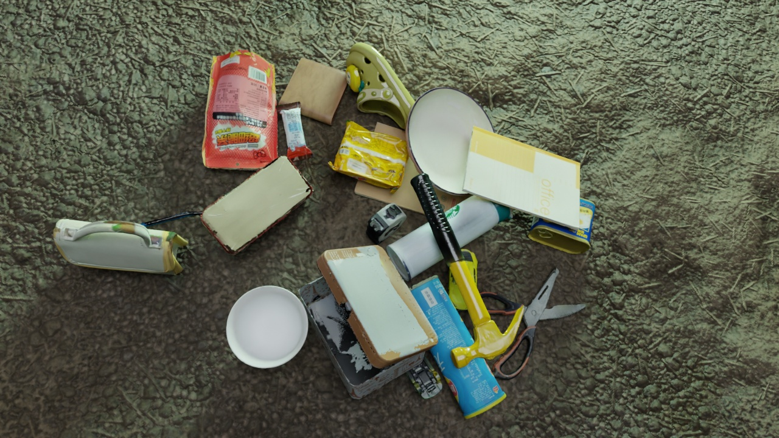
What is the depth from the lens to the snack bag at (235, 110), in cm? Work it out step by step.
Edges: (240, 49), (239, 169)
Physical size across the view ≈ 20.6 cm
Size in pixels = √((240 - 239)² + (169 - 49)²) = 120 px
Focal length ≈ 560 px
Distance from the camera = focal length · physical size / size in pixels = 560 · 20.6 / 120 = 96.1 cm
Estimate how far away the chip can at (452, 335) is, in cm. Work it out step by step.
Edges: (420, 282), (488, 410)
Physical size across the view ≈ 22.4 cm
Size in pixels = √((488 - 420)² + (410 - 282)²) = 145 px
Distance from the camera = focal length · physical size / size in pixels = 560 · 22.4 / 145 = 86.5 cm
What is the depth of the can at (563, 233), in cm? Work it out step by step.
Edges: (530, 227), (592, 227)
Physical size across the view ≈ 10.7 cm
Size in pixels = 592 - 530 = 62 px
Distance from the camera = focal length · physical size / size in pixels = 560 · 10.7 / 62 = 96.6 cm
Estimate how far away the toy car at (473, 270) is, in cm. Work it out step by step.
Edges: (464, 249), (461, 310)
Physical size across the view ≈ 10.0 cm
Size in pixels = √((464 - 461)² + (310 - 249)²) = 61 px
Distance from the camera = focal length · physical size / size in pixels = 560 · 10.0 / 61 = 91.8 cm
